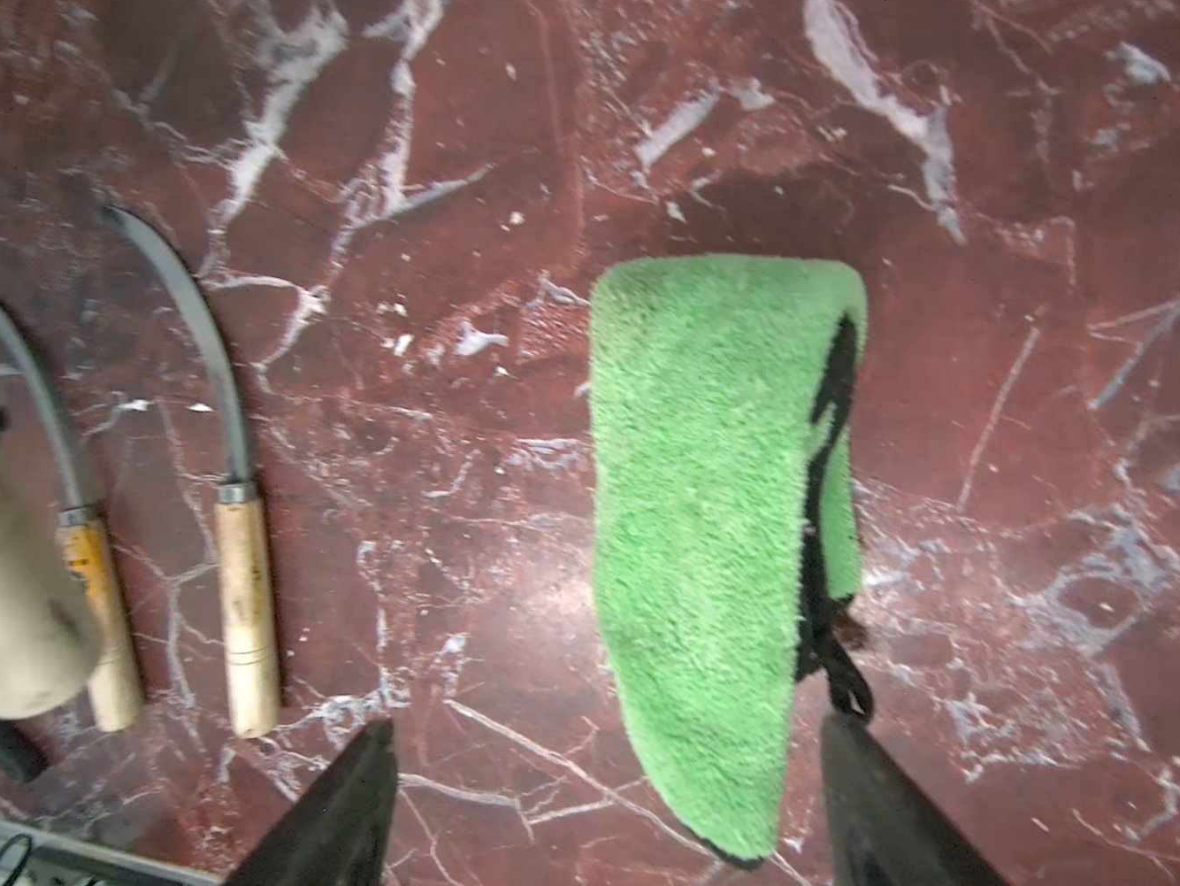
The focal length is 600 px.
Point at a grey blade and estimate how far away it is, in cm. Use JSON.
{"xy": [187, 295], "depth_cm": 31.0}
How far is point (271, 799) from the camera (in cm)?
37.4
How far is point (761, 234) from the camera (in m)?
0.21
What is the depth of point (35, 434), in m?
0.39
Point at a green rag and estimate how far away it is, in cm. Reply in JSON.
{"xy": [717, 335], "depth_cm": 16.9}
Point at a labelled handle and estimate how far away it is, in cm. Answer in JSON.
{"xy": [240, 512], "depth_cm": 31.0}
